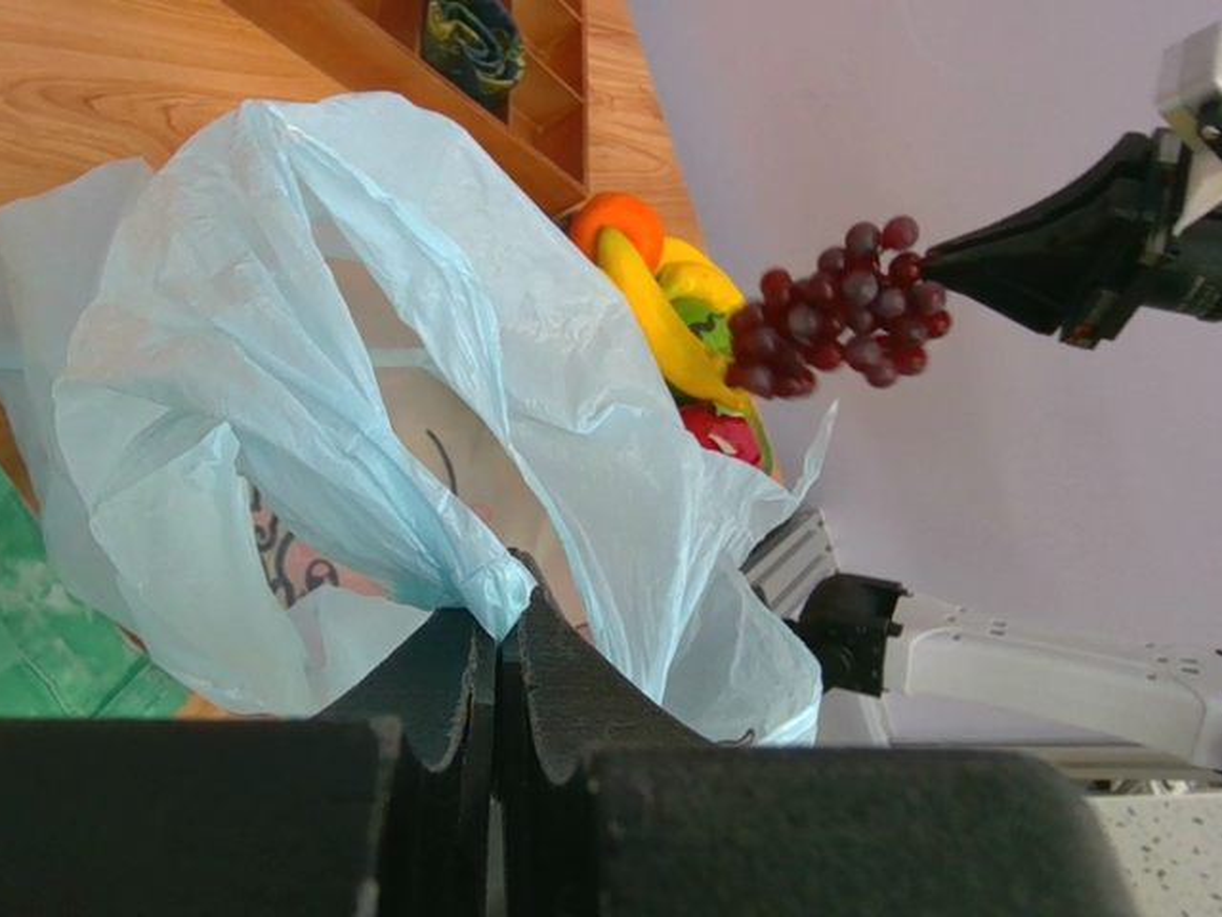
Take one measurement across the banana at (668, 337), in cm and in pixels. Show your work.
True size ≈ 15.4 cm
Edges: (597, 249), (725, 406)
Size in the image = √((725 − 597)² + (406 − 249)²) = 203 px
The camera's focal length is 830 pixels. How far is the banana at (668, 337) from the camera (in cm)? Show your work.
Depth = focal length × true size / size in the image = 830 × 15.4 / 203 = 63.0 cm
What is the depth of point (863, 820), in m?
0.031
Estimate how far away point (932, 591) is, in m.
0.865
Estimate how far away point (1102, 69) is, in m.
0.690
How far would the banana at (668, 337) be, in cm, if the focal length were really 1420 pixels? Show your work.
Depth = focal length × true size / size in the image = 1420 × 15.4 / 203 = 107.7 cm
